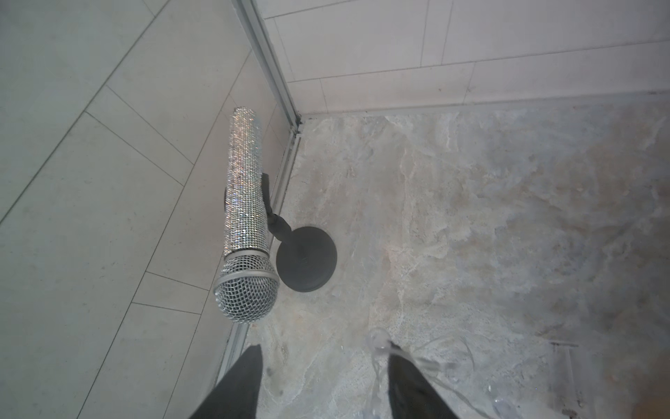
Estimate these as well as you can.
### To come at the glittery silver microphone at (x=245, y=203) from its side facing away from the gripper, should you approach it from its left or right, in the camera's view?
Left

### Suppose the picture is rotated 360 degrees. Which side of the gripper would the glittery silver microphone at (x=245, y=203) then be on, left or right?
Left

